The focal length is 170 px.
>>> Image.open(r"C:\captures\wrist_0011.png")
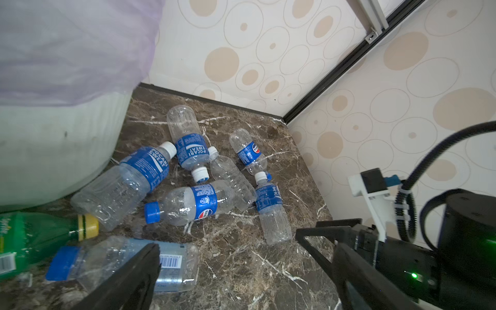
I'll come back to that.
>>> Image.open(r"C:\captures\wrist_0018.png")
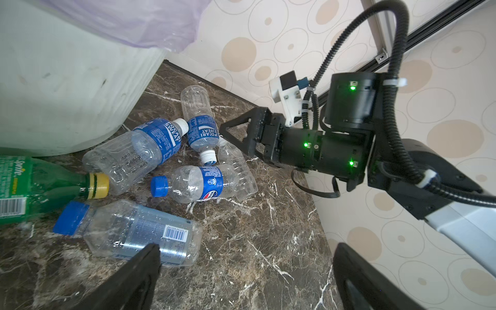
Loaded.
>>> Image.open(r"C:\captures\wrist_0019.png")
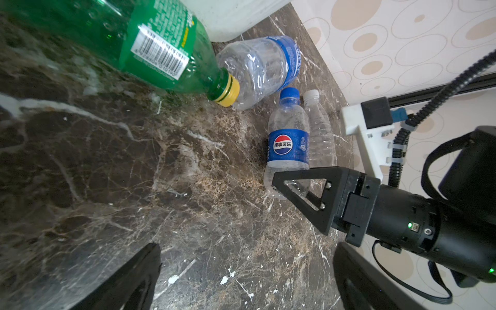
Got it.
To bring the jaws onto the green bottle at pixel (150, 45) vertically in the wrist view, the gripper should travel 9.6 cm up.
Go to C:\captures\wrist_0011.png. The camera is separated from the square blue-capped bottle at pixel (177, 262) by 23.7 cm.
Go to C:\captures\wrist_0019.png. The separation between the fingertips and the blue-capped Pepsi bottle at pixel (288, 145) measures 15.5 cm.
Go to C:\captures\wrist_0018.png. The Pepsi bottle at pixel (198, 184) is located 21.3 cm from the end effector's fingertips.
